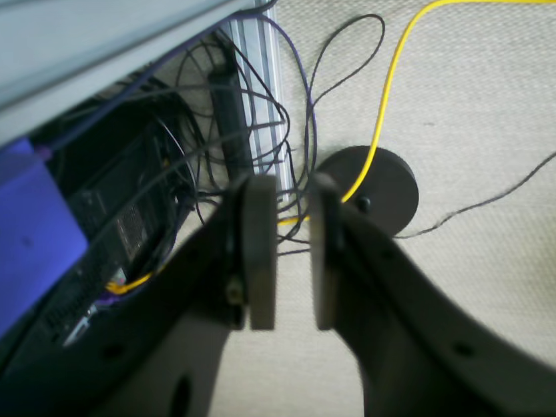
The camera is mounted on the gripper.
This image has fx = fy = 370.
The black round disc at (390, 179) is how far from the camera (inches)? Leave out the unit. 27.7
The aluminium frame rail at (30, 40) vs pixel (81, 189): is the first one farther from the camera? No.
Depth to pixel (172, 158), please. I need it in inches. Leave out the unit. 26.9
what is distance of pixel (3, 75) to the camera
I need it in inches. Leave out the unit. 5.5
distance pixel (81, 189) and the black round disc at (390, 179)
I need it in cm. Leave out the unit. 52.0
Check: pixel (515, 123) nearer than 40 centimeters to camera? No.
